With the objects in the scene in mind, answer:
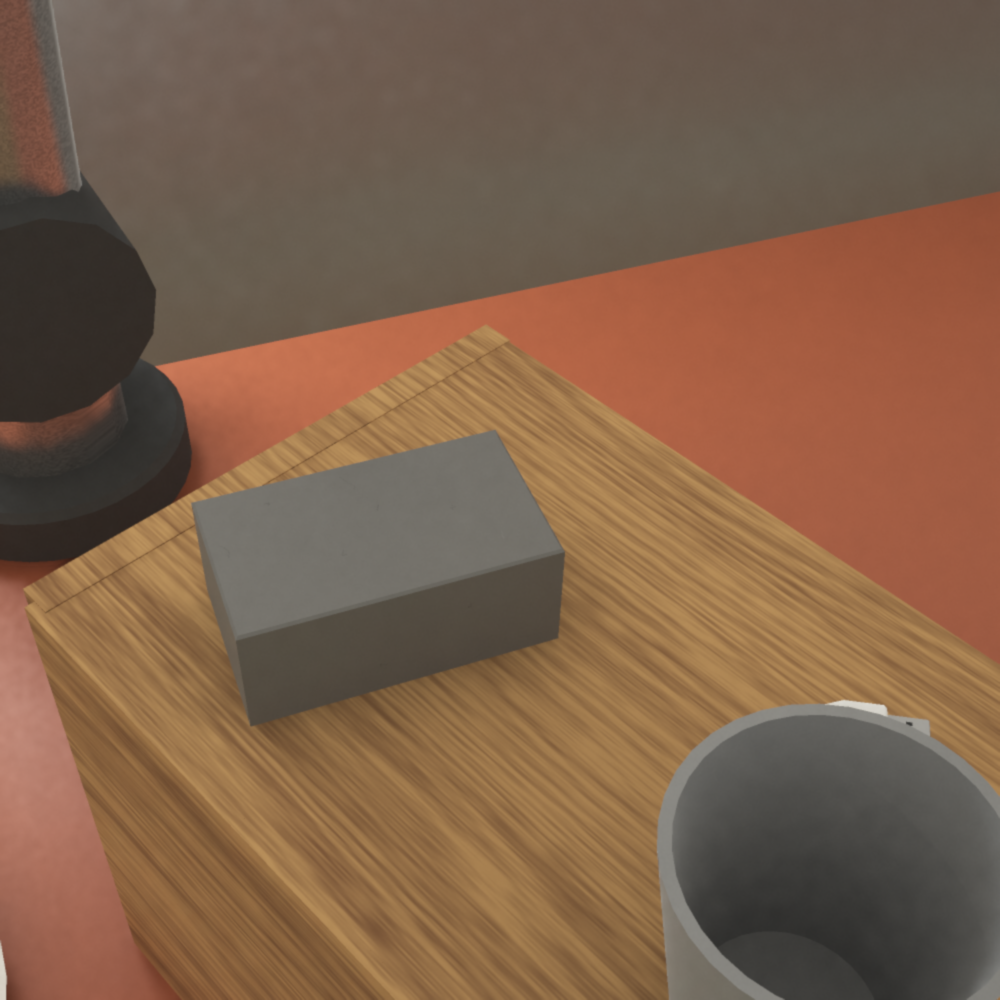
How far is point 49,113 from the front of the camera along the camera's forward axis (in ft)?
1.98

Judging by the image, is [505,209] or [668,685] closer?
[668,685]

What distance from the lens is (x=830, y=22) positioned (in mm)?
1004

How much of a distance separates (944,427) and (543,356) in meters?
0.24

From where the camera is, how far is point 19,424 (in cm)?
69.0

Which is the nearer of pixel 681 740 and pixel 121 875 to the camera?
pixel 681 740

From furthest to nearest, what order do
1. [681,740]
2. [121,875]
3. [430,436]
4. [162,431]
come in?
[162,431]
[121,875]
[430,436]
[681,740]

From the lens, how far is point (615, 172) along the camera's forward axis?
1.03 meters

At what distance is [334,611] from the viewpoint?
0.38m

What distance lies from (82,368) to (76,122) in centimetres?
26.2

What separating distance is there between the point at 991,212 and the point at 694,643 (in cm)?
66.6

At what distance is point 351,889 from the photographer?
36.1 cm

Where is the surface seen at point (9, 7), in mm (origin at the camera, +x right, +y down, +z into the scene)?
(-196, -197, 560)

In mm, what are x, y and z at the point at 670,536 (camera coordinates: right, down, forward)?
(55, 12, 453)

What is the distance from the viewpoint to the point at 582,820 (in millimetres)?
377

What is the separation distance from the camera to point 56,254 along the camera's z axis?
616 mm

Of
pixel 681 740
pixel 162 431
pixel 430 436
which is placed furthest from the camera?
pixel 162 431

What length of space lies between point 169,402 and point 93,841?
0.25 metres

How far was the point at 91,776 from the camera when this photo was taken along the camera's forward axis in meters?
0.47

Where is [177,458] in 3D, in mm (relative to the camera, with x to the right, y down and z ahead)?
(-171, -22, 742)

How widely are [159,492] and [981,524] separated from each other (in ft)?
1.44

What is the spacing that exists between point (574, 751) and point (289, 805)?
80mm

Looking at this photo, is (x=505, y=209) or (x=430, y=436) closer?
(x=430, y=436)
